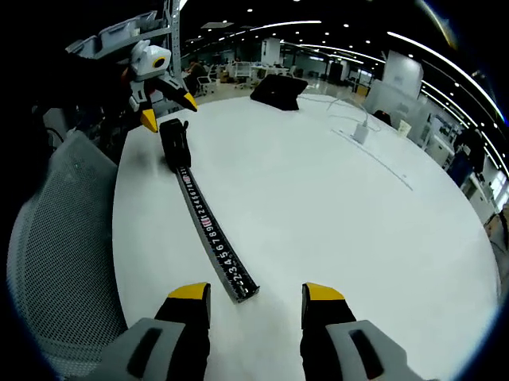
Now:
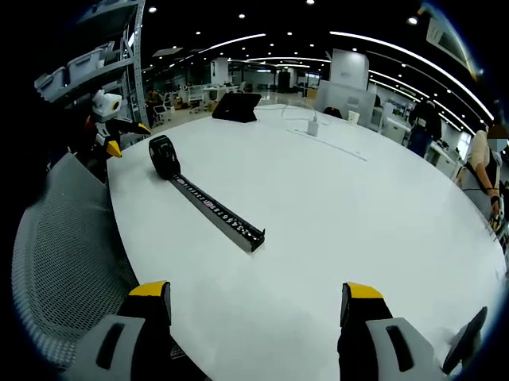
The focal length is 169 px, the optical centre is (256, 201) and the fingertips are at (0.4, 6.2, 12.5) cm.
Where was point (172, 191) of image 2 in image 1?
[175, 189]
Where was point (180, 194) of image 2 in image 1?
[182, 196]
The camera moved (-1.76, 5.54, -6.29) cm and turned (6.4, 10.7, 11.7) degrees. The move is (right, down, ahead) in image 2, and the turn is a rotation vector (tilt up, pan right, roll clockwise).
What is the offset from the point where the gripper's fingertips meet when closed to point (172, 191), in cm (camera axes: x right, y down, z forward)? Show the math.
In image 1: (175, 189)
Lens distortion: small
Corrected for the turn = (175, 189) rotated by (-6.4, -10.7, -11.7) degrees = (133, 230)
Disparity in x = 133 - 172 = -39 px
Pixels from centre = 133 - 256 = -123 px
Depth = (focal length * move right - pixels from centre * move ahead) / disparity = (169 * (-1.76) - (-123) * (-6.29)) / (-39) = (-297.44 - 773.67) / (-39) = -1071.11 / (-39) = 27.5 cm
Right of the camera: about -15.0 cm
Down from the camera: about -1.7 cm
Offset = (right, down, depth) - fingertips = (-15.0, -1.7, 27.5) - (0.4, 6.2, 12.5) = (-15.4, -7.9, 15.0) cm
Would the fingertips close on that exact spot? no
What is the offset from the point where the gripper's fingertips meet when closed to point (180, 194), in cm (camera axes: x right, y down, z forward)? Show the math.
In image 1: (182, 196)
Lens distortion: small
Corrected for the turn = (182, 196) rotated by (-6.4, -10.7, -11.7) degrees = (143, 236)
Disparity in y = 236 - 194 = 42 px
Pixels from centre = 236 - 201 = 35 px
Depth = (focal length * move down - pixels from centre * move ahead) / disparity = (169 * 5.54 - 35 * (-6.29)) / 42 = (936.26 - (-220.15)) / 42 = 1156.41 / 42 = 27.5 cm
Right of the camera: about -13.2 cm
Down from the camera: about -1.2 cm
Offset = (right, down, depth) - fingertips = (-13.2, -1.2, 27.5) - (0.4, 6.2, 12.5) = (-13.6, -7.4, 15.0) cm
Would the fingertips close on that exact spot? no
